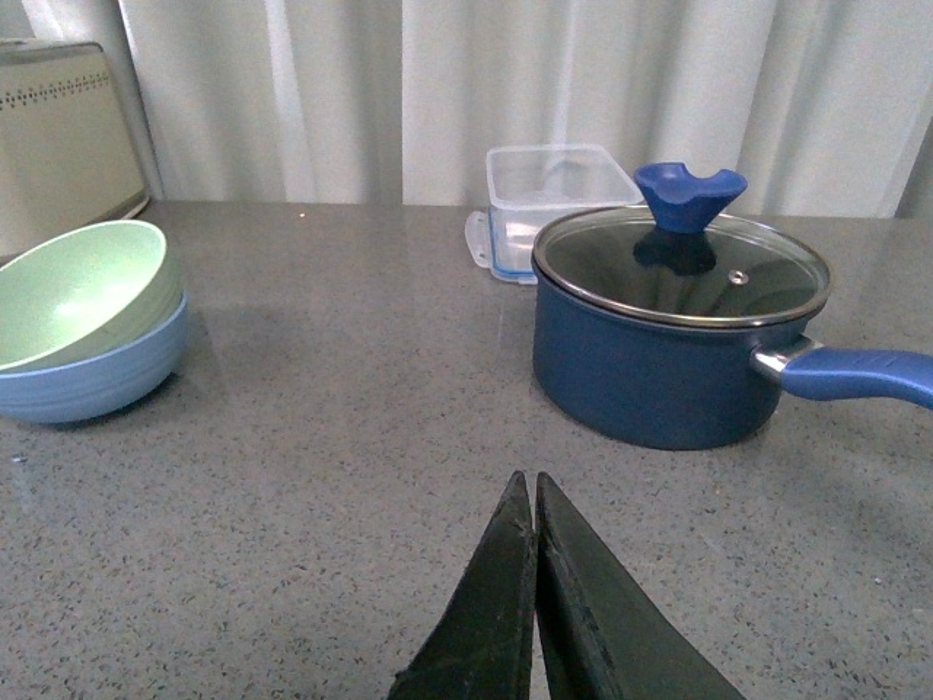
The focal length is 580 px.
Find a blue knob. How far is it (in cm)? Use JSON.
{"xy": [685, 200], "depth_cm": 30.8}
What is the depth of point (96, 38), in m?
0.624
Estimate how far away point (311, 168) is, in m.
0.704
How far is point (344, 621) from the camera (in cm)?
23.9
